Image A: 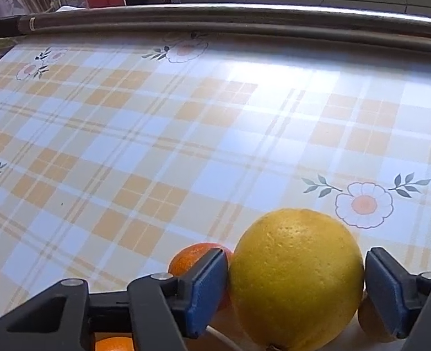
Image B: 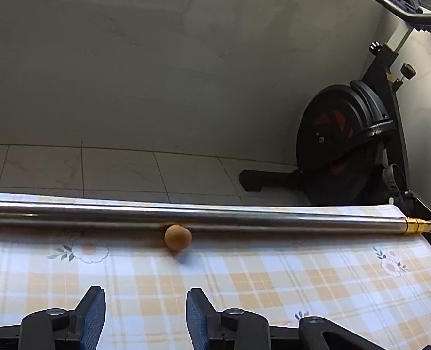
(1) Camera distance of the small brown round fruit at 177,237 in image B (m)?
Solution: roughly 0.378 m
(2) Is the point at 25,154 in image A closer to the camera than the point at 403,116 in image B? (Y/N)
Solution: Y
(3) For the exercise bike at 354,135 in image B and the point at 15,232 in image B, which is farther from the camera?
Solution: the exercise bike at 354,135 in image B
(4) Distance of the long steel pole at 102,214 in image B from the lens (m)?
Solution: roughly 0.366 m
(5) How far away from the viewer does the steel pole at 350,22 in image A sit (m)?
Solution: roughly 0.288 m
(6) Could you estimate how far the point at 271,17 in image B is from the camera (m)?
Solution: roughly 1.317 m
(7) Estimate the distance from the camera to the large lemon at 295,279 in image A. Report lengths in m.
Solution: roughly 0.126 m
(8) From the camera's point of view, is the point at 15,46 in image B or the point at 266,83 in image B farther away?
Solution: the point at 266,83 in image B
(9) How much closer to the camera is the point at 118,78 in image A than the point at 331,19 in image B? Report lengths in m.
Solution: 1.030 m
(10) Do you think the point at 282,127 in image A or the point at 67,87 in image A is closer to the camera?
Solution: the point at 282,127 in image A
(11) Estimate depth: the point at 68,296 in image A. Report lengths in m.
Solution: roughly 0.088 m
